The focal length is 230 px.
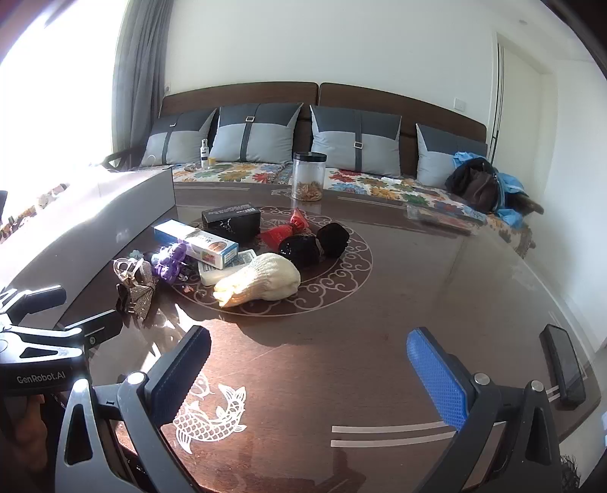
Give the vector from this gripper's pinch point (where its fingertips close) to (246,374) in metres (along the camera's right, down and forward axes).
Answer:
(-0.058, 0.070, 0.065)

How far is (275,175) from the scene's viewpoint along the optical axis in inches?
41.27

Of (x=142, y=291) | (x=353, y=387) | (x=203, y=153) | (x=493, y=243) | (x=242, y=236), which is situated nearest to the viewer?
(x=353, y=387)

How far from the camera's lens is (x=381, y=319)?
0.264 metres

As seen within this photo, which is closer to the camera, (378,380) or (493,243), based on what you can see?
(378,380)

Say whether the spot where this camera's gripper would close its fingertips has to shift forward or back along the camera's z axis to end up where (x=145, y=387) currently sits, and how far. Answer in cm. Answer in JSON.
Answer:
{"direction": "back", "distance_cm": 7.4}

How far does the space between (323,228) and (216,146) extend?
51.53 inches

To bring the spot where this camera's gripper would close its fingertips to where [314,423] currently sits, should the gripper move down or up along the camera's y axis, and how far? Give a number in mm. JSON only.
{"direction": "down", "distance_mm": 99}

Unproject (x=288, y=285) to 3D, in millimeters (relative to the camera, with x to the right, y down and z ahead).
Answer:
(-20, 30, 267)

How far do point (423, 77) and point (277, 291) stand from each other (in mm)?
1830

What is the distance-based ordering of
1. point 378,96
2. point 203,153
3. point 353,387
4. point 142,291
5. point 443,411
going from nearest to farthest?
point 443,411 < point 353,387 < point 142,291 < point 203,153 < point 378,96

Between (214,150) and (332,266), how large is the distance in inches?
53.05

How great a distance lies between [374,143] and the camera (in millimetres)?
1222

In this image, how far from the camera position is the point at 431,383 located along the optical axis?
2.96 inches

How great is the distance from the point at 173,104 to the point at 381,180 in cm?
170.2

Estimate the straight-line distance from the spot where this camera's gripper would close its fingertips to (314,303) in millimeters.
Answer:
154

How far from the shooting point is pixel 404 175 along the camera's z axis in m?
1.373

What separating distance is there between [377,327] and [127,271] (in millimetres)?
308

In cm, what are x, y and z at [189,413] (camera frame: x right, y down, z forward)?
(-10.1, 13.3, 14.9)

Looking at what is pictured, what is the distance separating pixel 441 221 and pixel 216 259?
1.806 ft

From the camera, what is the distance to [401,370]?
0.673 feet

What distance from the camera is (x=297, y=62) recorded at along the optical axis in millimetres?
1204

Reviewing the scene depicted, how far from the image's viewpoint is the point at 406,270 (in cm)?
35.6

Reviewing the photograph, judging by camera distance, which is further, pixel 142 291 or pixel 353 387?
pixel 142 291

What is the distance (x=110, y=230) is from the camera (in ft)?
0.986

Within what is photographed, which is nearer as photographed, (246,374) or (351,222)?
(246,374)

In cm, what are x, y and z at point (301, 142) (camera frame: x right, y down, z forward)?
(-3.3, -74.6, 136.2)
